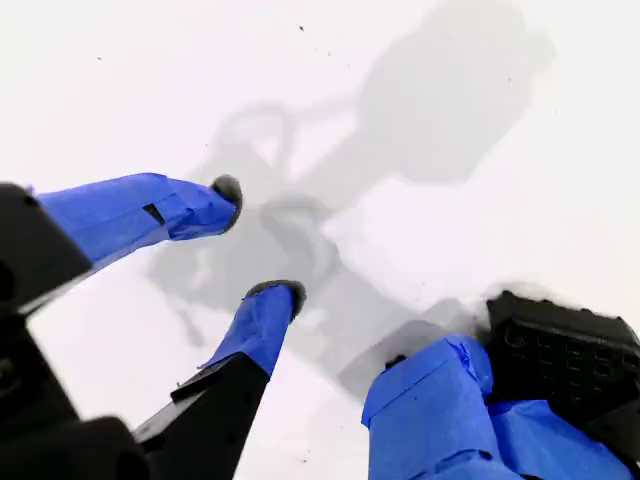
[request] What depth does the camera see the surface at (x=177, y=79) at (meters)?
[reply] 0.14 m
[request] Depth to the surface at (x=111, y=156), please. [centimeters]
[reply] 16 cm
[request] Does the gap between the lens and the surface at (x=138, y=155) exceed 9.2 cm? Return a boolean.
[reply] true
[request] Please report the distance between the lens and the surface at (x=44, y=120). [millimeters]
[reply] 158 mm
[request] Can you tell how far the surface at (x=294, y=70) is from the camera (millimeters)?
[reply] 140 mm
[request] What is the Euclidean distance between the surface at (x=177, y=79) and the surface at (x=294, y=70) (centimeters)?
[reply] 4 cm
